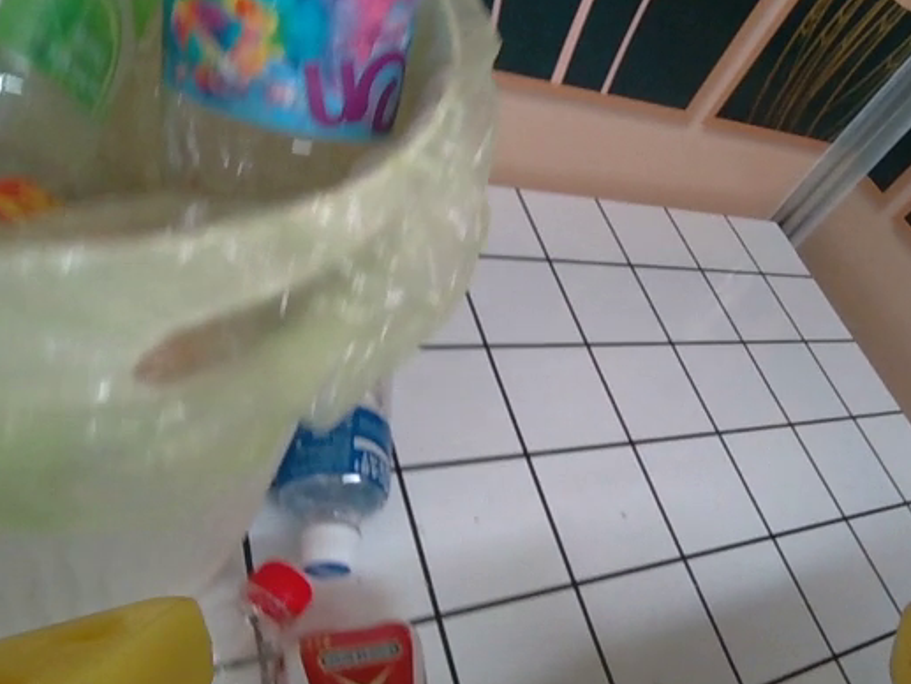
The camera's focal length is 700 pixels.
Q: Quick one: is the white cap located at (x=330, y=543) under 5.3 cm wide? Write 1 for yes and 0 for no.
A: 1
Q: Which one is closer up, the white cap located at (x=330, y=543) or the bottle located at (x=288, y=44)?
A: That would be the bottle.
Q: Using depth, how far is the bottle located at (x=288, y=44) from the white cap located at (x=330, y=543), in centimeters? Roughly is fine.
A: It comes to 26 cm.
